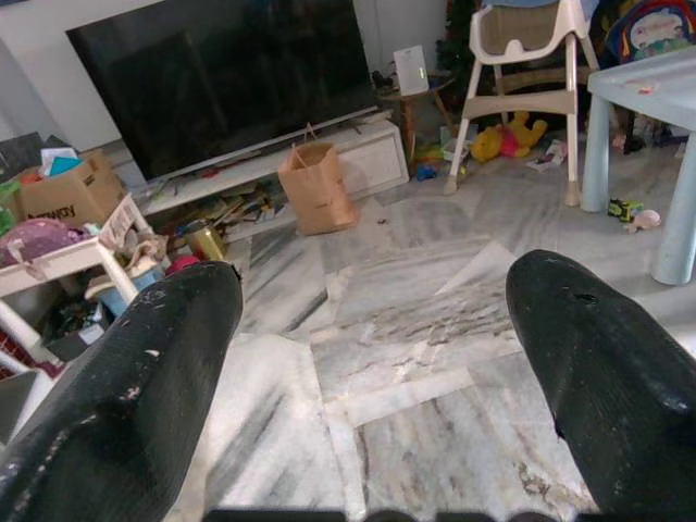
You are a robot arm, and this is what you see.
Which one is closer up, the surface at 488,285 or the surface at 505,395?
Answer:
the surface at 505,395
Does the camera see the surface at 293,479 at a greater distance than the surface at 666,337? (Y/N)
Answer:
Y
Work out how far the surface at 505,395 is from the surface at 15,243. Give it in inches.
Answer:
about 59.4 inches
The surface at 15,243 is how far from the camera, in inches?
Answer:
about 54.7 inches
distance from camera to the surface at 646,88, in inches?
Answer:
about 44.6 inches
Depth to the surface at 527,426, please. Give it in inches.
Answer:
about 37.3 inches
